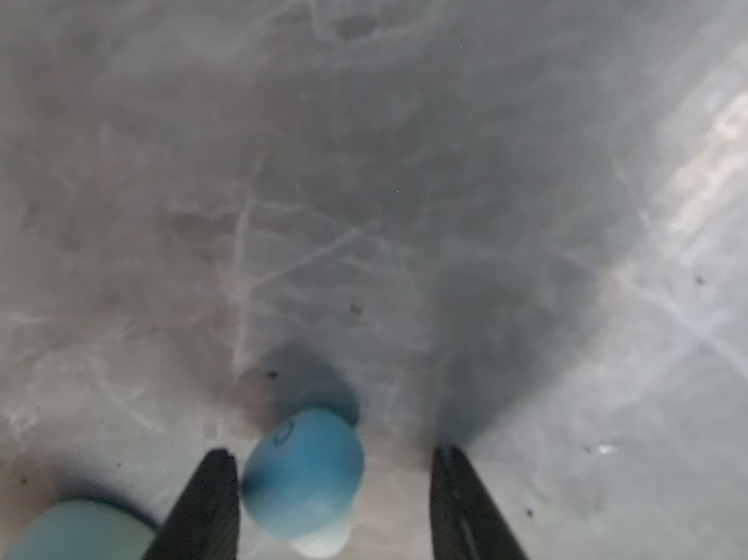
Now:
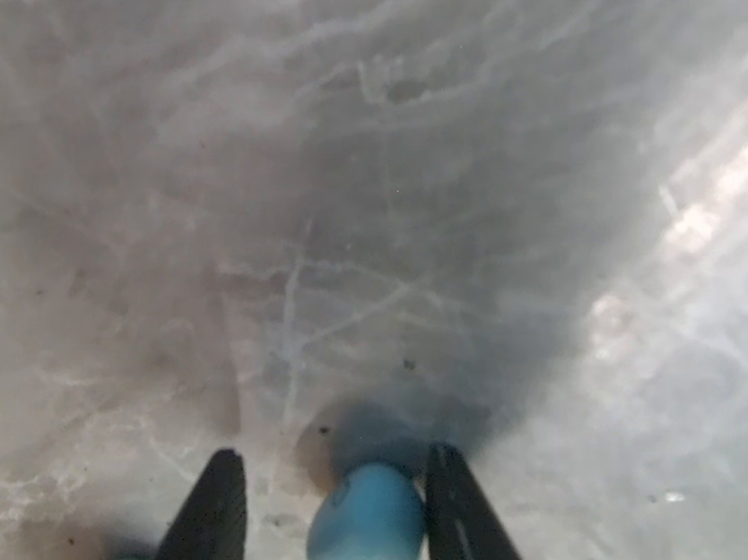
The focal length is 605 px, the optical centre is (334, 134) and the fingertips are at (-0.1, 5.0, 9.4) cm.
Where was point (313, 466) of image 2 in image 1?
[260, 409]
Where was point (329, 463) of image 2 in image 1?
[275, 406]
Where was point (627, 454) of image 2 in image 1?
[564, 405]
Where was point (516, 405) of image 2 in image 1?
[458, 353]
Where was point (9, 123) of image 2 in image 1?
out of view
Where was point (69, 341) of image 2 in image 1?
[21, 278]
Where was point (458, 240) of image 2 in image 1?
[406, 184]
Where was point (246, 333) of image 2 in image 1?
[196, 274]
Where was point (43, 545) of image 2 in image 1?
out of view
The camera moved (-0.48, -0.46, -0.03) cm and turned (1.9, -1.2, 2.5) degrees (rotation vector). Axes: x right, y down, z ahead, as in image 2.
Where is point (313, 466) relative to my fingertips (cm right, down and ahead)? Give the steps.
Same point in image 1: (260, 409)
Lens distortion: small, but non-square pixels can throw off triangulation
Depth ~ 10.2 cm
Right of the camera ~ -0.3 cm
Down from the camera ~ 5.2 cm
Offset = (right, down, depth) - fingertips = (-0.3, 5.2, 10.2) - (-0.1, 5.0, 9.4) = (-0.2, 0.2, 0.8) cm
Would the fingertips close on that exact spot? maybe
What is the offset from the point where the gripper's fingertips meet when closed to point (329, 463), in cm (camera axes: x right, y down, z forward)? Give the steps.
Same point in image 1: (275, 406)
Lens distortion: small, but non-square pixels can throw off triangulation
Depth ~ 10.1 cm
Right of the camera ~ -0.1 cm
Down from the camera ~ 5.2 cm
Offset = (right, down, depth) - fingertips = (-0.1, 5.2, 10.1) - (-0.1, 5.0, 9.4) = (0.0, 0.2, 0.7) cm
Would the fingertips close on that exact spot? maybe
